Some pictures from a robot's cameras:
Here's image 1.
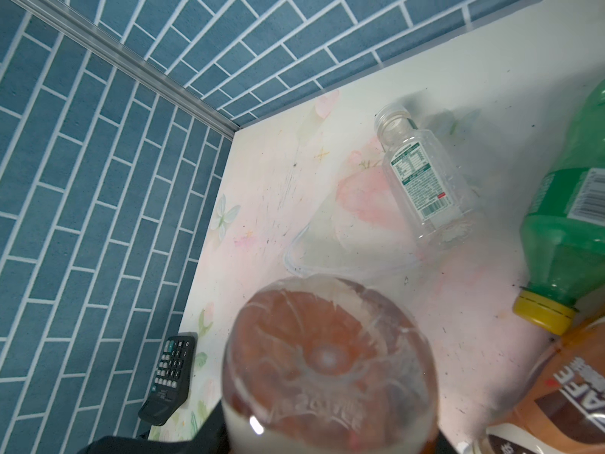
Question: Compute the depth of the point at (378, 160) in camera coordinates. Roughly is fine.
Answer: 34 cm

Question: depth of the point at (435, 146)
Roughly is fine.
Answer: 23 cm

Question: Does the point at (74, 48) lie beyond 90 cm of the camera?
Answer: no

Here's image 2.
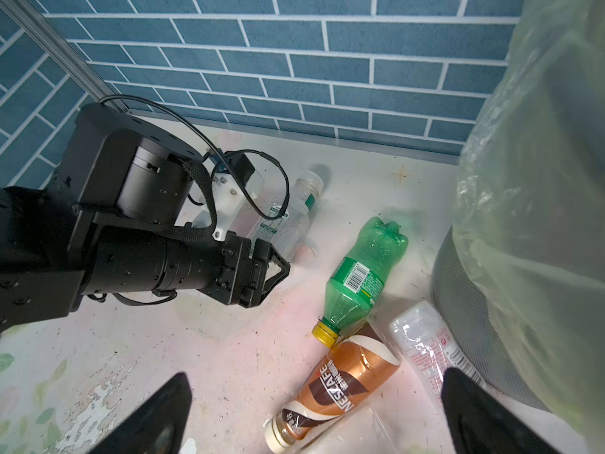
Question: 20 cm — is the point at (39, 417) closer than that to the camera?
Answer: no

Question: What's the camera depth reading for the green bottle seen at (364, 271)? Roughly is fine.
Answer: 29 cm

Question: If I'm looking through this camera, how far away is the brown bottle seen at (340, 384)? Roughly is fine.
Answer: 25 cm

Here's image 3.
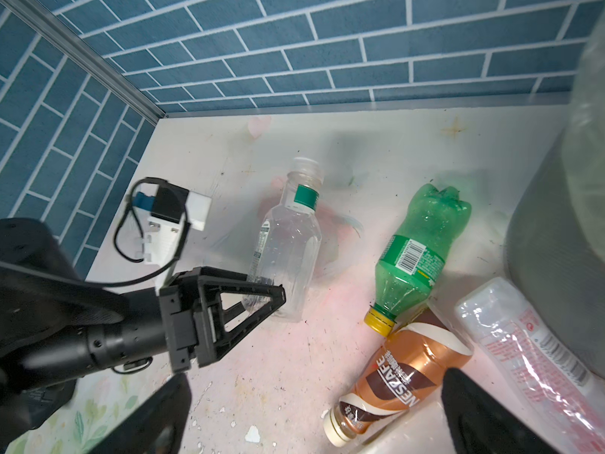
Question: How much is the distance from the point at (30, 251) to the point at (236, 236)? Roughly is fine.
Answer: 28 cm

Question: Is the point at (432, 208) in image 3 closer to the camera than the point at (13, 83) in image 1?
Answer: yes

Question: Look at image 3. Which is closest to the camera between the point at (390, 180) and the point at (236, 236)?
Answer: the point at (390, 180)

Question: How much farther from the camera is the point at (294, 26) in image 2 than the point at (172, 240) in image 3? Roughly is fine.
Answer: 11 cm

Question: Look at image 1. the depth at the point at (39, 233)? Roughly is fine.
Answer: 48 cm

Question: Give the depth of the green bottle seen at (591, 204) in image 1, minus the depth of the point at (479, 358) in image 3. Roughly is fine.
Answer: -11 cm

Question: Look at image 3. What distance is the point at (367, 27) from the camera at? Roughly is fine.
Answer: 33 cm

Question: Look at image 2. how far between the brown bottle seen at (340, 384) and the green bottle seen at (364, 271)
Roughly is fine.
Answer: 11 cm

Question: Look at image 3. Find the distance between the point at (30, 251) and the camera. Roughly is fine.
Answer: 16 cm

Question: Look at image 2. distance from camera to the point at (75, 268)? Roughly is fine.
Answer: 16 cm

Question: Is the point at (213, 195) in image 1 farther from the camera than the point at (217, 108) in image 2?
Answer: yes

